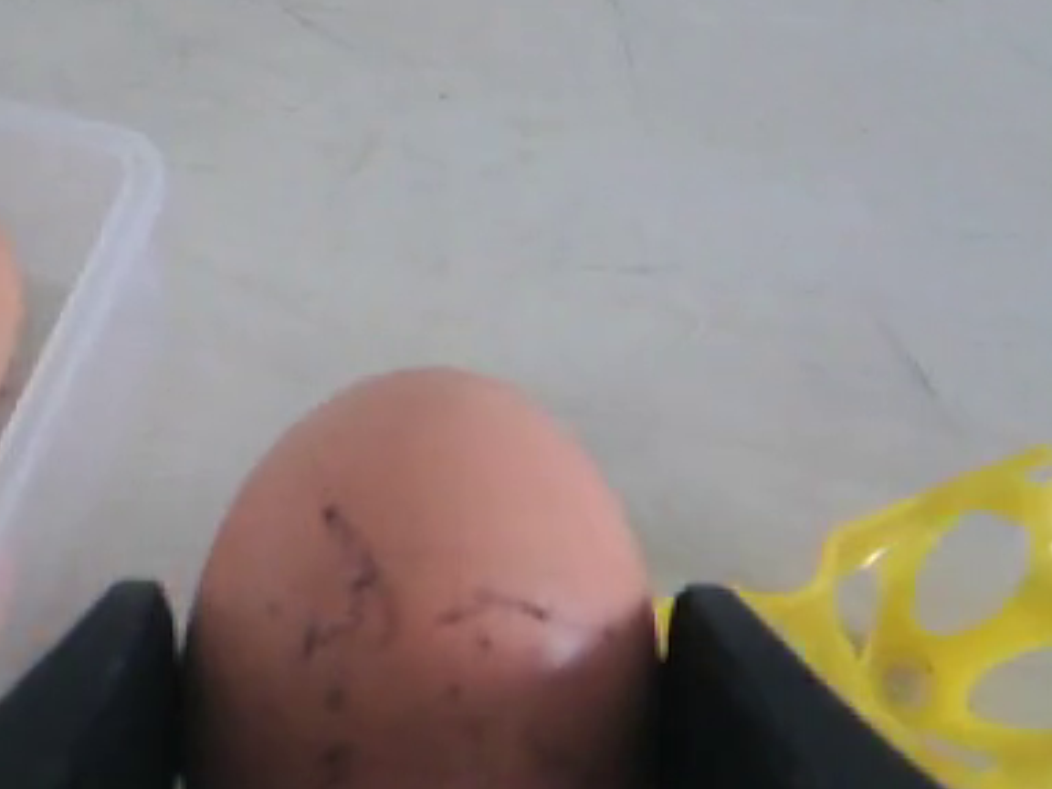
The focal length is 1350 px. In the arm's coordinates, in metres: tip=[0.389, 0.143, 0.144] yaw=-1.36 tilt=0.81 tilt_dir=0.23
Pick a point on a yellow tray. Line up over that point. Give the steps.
Yellow tray: pixel (979, 664)
Where the gripper would land: (420, 678)
Offset right in the image: about 0.105 m
Offset up in the image: about 0.031 m
Image right, in the arm's axes = (cos(yaw), sin(yaw)) = (cos(-1.36), sin(-1.36)) = (0.209, -0.978)
Image up, in the arm's axes = (-sin(yaw), cos(yaw)) = (0.978, 0.209)
Move = offset right * image right + offset up * image up = 0.105 * (0.209, -0.978) + 0.031 * (0.978, 0.209) = (0.052, -0.096) m
Goal = tip + move = (0.389, 0.143) + (0.052, -0.096) = (0.441, 0.047) m
Length of the move = sqrt(0.052^2 + (-0.096)^2) = 0.109 m
Already lined up (within 0.02 m)? 0.109 >= 0.02, so no
